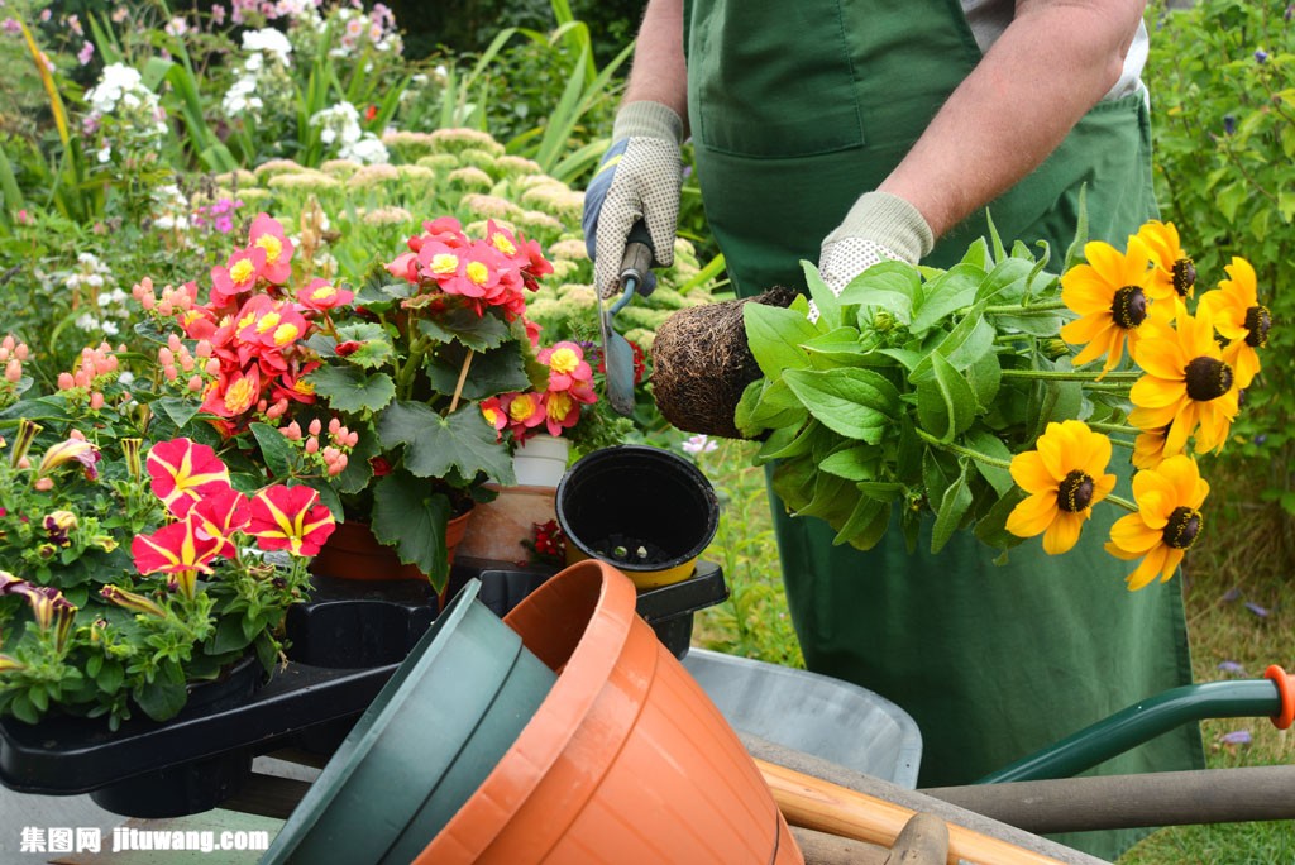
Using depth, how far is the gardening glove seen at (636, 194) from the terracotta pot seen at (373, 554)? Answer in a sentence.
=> That's roughly 0.46 meters.
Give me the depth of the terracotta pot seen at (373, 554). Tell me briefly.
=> Depth: 1.34 meters.
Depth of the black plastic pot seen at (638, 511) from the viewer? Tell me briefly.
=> About 1.45 meters.
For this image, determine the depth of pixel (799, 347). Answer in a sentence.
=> I'd say 1.19 meters.
